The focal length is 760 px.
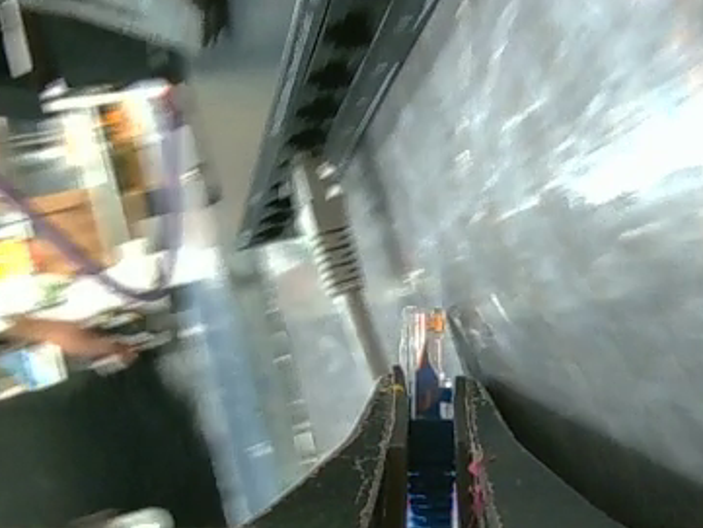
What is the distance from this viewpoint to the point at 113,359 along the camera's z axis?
40.72 inches

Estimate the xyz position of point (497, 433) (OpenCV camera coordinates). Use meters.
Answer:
(0.021, 0.025, 0.109)

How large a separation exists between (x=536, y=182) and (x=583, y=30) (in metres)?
0.03

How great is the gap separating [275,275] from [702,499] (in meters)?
0.26

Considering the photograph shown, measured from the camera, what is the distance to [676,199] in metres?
0.08

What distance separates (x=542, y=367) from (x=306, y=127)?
7.7cm

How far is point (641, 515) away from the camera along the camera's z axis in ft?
0.34

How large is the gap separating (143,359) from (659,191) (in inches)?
41.18

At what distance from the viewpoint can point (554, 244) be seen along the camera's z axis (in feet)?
0.36

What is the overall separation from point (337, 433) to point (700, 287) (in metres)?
0.22

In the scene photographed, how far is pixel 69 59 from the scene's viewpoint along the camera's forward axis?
38.6 cm

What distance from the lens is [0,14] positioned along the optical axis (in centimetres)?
36.7

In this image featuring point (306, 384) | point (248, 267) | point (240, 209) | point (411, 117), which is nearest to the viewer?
point (411, 117)

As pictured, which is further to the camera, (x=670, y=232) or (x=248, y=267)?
(x=248, y=267)

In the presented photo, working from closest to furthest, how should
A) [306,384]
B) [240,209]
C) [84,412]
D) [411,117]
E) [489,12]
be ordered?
[489,12] < [411,117] < [240,209] < [306,384] < [84,412]

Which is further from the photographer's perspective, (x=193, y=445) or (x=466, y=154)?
(x=193, y=445)

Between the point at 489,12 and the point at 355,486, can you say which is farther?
the point at 489,12

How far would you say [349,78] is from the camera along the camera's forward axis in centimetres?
15.1

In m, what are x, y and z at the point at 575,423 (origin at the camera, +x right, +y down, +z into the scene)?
(0.035, 0.025, 0.115)

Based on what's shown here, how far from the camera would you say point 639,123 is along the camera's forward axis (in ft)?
0.28

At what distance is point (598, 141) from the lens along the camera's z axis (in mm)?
95

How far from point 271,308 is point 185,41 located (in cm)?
20.1

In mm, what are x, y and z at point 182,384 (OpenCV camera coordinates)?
(-227, 165, 1063)
